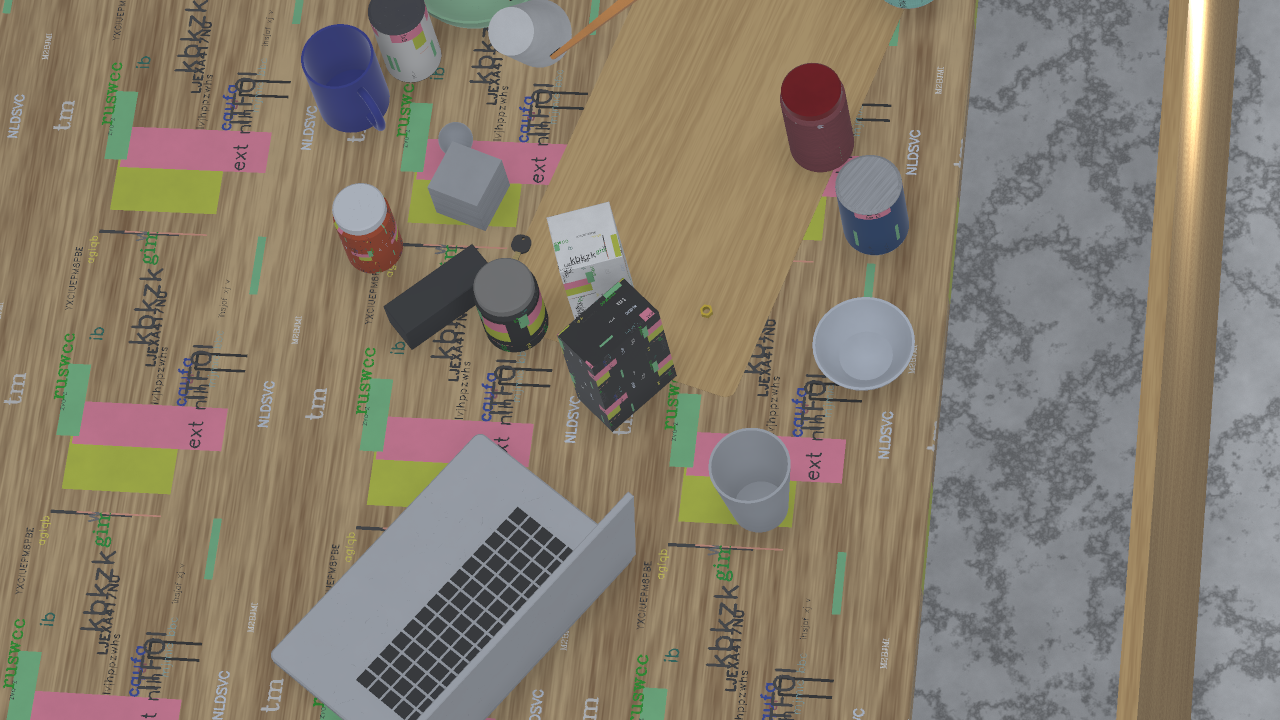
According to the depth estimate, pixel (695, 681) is 5.22 m from the camera.
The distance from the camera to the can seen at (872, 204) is 5.31 m.
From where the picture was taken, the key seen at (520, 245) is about 5.46 m away.
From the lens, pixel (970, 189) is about 6.16 m away.
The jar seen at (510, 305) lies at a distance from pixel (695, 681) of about 0.47 m.
